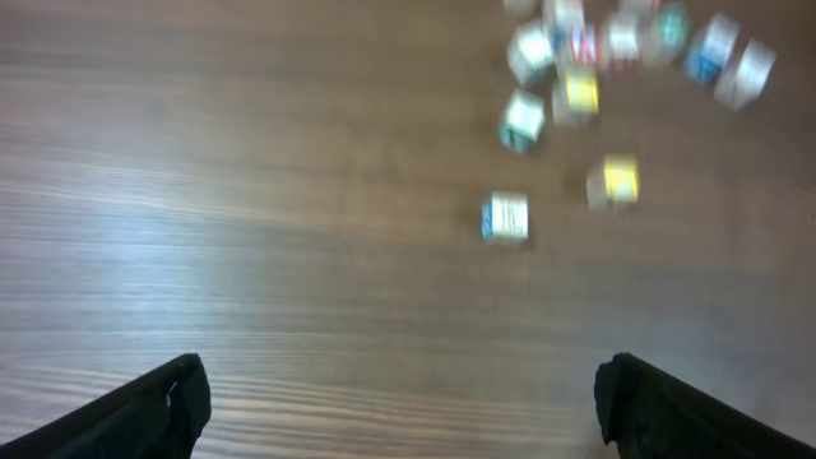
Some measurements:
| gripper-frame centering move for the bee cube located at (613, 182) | 177 millimetres to the right and 48 millimetres down |
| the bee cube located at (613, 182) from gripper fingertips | 325 millimetres |
